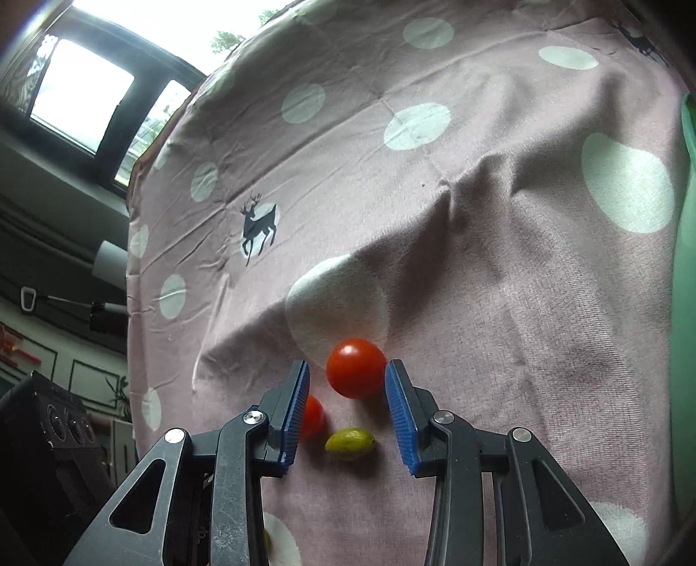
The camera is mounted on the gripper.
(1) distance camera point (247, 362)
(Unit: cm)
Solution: around 18.9 cm
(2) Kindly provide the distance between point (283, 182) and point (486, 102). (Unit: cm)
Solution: around 23.1 cm
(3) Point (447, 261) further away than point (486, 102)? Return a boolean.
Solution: false
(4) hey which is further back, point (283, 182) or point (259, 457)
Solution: point (283, 182)
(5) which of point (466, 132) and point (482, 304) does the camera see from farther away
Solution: point (466, 132)
